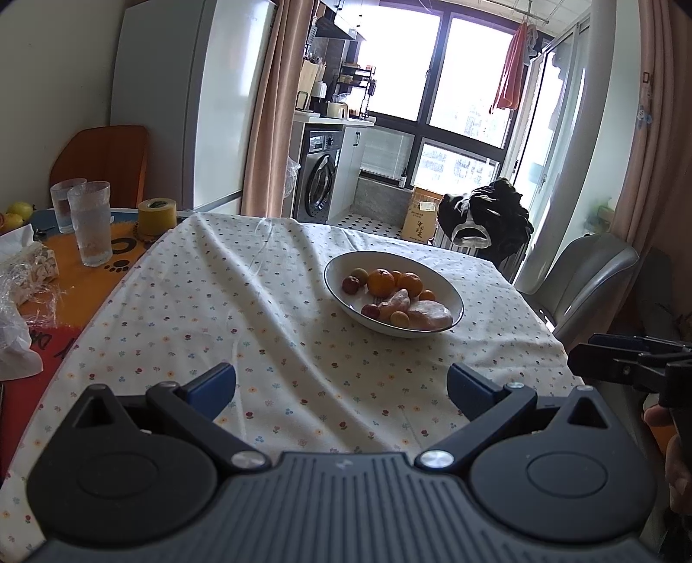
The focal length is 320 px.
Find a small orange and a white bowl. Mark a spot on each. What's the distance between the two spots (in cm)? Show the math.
Small orange: at (380, 282), depth ≈ 47.1 cm
White bowl: at (340, 266), depth ≈ 49.3 cm
Offset in the image plane ≈ 6.4 cm
Depth offset = 49.3 - 47.1 = 2.2 cm
Distance = √(offset in the image plane² + depth offset²) = √(6.4² + 2.2²) = 6.8 cm
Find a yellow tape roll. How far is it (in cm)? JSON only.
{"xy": [157, 214], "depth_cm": 52.2}
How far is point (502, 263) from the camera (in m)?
1.402
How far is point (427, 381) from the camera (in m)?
0.360
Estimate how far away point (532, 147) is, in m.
1.823
